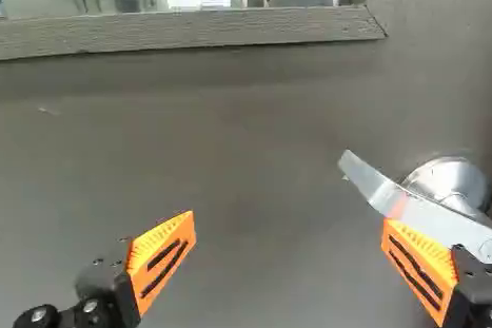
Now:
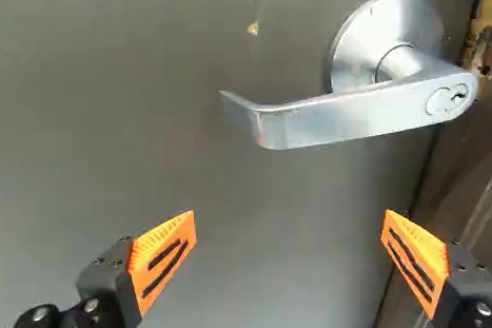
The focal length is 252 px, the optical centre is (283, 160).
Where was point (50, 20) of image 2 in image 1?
[247, 167]
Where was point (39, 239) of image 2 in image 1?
[192, 282]
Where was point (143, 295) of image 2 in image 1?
on the gripper
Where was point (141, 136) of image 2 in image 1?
[272, 223]
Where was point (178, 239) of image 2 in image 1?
on the gripper
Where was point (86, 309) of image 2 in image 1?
on the gripper
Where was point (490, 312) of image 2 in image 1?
on the gripper
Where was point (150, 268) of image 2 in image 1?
on the gripper
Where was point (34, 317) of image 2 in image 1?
on the gripper
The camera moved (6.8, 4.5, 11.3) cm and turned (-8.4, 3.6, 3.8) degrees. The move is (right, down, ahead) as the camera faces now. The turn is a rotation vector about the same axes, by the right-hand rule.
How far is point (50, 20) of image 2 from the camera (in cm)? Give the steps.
Match in image 1: (247, 167)
Lens distortion: too large to triangulate
Estimated depth ≈ 12.4 cm
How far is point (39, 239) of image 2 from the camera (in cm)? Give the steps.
Match in image 1: (192, 282)
Lens distortion: small
Corrected for the turn = (192, 282) rotated by (8.4, -3.6, -3.8) degrees = (187, 247)
Parallax in x = 187 − 39 = 148 px
Pixels from centre = 187 − 283 = -96 px
Depth = (focal length × move right − pixels from centre × move ahead) / parallax = (252 × 6.8 − (-96) × 11.3) / 148 = (1713.6 − (-1084.8)) / 148 = 2798.4 / 148 = 18.9 cm
